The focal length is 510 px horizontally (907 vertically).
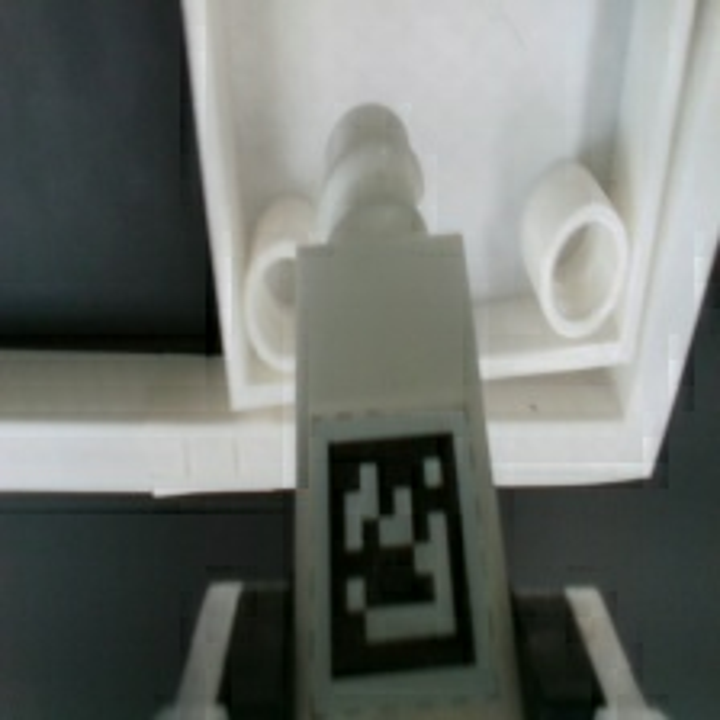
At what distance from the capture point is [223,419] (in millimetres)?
217

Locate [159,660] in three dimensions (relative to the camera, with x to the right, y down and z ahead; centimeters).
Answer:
(-11.9, 9.9, 29.4)

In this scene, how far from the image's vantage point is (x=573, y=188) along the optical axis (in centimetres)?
20.2

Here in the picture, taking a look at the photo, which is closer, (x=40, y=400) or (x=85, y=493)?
(x=40, y=400)

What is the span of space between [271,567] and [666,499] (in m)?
0.22

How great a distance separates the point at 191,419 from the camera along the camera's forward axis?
0.22 metres

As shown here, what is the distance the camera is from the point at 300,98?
0.20m

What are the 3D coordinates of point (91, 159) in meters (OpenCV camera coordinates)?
(-0.111, -0.044, 0.206)

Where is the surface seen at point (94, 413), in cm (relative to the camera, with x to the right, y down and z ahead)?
(-11.3, 1.4, 21.4)

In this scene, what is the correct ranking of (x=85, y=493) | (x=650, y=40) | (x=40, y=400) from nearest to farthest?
(x=650, y=40), (x=40, y=400), (x=85, y=493)

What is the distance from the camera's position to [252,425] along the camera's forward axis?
21.6 cm

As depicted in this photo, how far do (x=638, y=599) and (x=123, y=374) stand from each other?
0.943ft

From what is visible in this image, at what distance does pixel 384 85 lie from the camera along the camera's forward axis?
20.0 cm

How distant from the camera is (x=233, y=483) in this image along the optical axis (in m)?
0.22

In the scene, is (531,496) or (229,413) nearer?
(229,413)

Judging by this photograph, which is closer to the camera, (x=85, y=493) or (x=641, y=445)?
(x=641, y=445)

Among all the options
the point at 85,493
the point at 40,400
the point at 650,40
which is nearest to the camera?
the point at 650,40

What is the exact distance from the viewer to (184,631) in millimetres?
288

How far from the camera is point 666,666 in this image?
321 millimetres

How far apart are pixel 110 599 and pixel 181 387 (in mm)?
103

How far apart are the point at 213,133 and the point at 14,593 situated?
0.661ft

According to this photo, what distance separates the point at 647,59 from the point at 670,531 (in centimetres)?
16.1

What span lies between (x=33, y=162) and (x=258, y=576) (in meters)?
0.15
